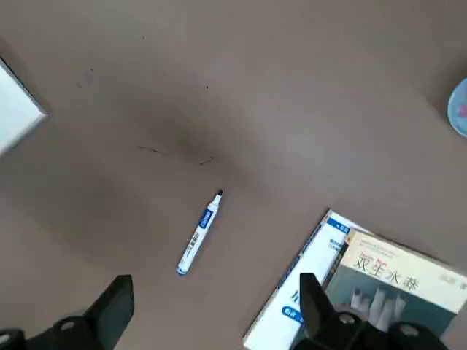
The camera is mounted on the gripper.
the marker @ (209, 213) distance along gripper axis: 22.8 centimeters
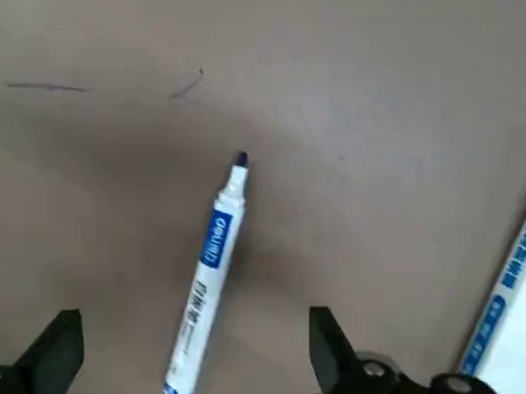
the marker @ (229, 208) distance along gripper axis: 3.6 centimeters
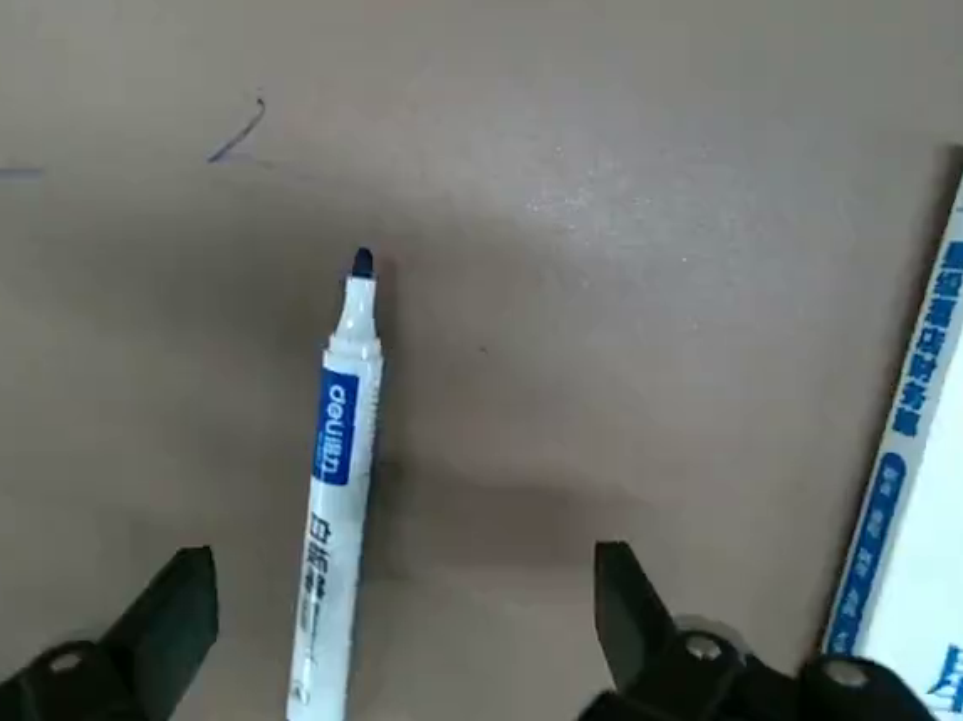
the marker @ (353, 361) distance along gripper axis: 0.8 centimeters
